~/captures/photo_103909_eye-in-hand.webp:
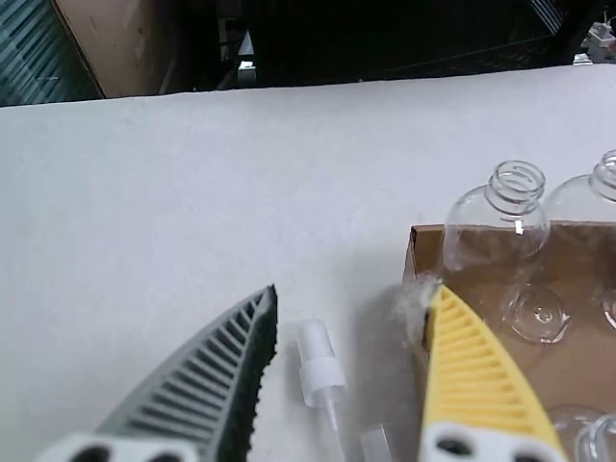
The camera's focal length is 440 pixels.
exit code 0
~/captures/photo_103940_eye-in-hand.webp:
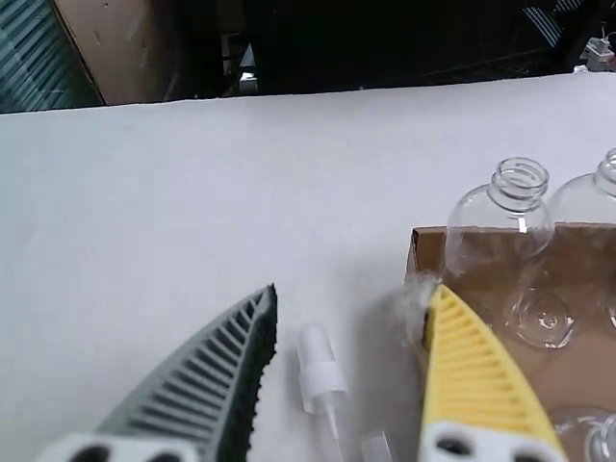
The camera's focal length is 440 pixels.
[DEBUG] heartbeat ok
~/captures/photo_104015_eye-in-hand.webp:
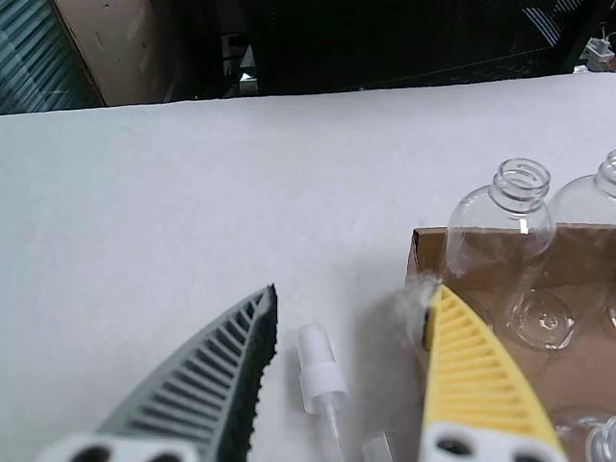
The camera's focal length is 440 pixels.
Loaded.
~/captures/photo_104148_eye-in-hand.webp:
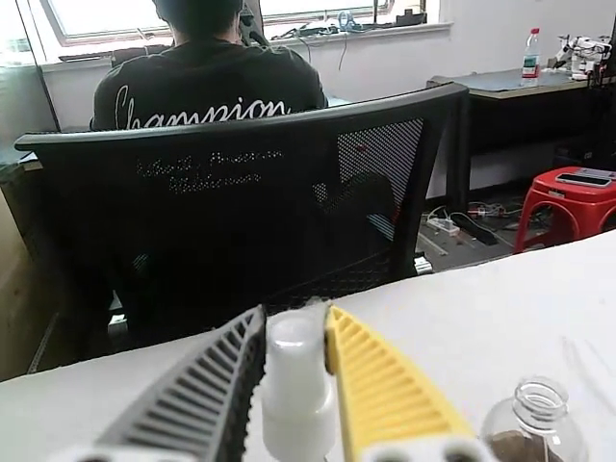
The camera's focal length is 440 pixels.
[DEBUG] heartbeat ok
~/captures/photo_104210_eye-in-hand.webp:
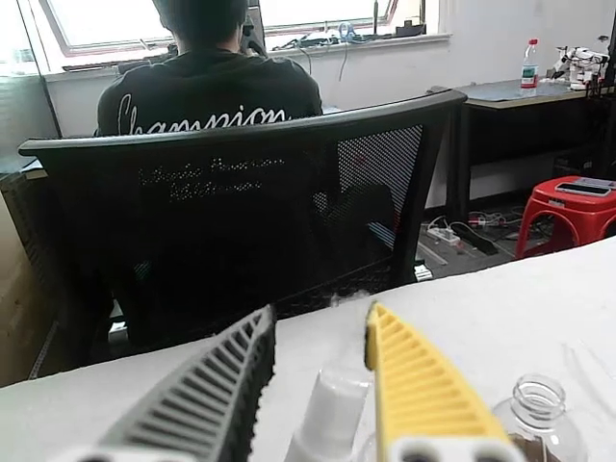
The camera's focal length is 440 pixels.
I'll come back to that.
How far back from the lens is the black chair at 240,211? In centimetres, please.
Approximately 47.9 cm

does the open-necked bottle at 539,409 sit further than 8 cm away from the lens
Yes

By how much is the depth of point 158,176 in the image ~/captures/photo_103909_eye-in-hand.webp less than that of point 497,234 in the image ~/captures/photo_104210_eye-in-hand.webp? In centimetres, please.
170.9 cm

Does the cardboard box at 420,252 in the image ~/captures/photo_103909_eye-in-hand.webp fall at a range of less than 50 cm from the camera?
Yes

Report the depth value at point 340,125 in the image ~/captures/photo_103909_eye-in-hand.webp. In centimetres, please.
Approximately 33.8 cm

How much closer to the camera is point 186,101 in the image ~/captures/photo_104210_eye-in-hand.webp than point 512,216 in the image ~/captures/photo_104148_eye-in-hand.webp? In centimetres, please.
136.2 cm

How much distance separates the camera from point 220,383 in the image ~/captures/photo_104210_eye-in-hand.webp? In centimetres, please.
Approximately 9.2 cm

